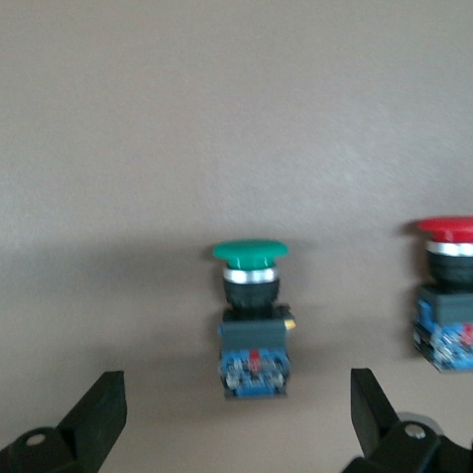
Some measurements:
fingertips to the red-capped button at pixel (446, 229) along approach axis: 31 millimeters
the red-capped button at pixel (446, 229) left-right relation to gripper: right
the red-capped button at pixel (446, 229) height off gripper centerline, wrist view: up: 60 millimeters
